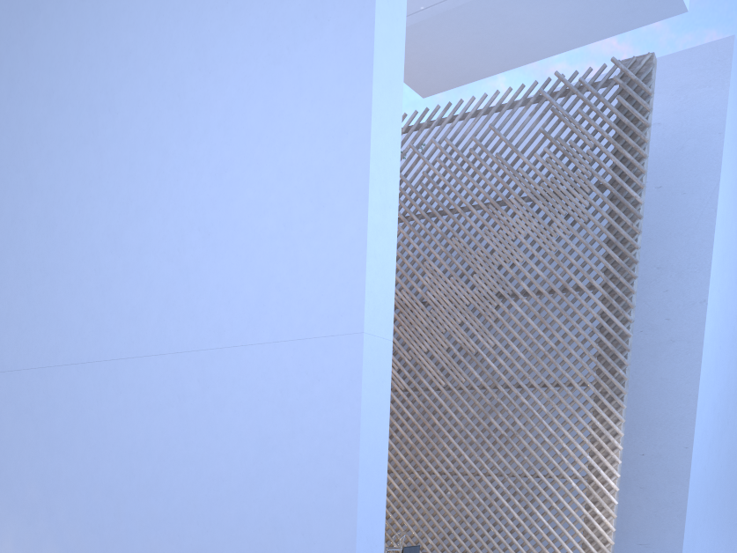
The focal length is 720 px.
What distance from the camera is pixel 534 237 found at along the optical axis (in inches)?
268

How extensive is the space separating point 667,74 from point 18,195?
18.8 feet

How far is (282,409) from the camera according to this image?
2.99 meters

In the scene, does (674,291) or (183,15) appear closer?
(183,15)

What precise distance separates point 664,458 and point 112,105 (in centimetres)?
532

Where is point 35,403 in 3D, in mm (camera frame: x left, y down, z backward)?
(1865, 659, -4094)

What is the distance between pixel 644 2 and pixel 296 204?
11.9 feet

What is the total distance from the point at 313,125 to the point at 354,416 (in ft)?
3.64

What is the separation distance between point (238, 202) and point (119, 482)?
145 cm

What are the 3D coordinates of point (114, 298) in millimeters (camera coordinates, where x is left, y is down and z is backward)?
(1242, 100, -3782)

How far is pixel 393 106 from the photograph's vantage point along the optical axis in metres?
3.14

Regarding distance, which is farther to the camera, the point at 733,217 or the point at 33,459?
the point at 733,217

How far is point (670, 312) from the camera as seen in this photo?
23.1ft

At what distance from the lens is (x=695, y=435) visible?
6.62 m

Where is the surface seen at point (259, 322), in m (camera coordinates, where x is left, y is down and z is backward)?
(0.45, 0.18, -3.16)

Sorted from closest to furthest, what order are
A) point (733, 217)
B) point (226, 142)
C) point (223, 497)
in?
point (223, 497) < point (226, 142) < point (733, 217)

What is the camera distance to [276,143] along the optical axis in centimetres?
329

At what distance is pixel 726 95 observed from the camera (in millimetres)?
7316

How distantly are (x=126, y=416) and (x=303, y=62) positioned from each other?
1.70m

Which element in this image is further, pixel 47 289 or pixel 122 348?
pixel 47 289

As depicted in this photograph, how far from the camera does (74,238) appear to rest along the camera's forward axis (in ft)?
13.3

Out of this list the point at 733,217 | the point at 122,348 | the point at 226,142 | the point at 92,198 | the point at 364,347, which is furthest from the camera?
the point at 733,217

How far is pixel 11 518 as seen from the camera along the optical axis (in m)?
4.10
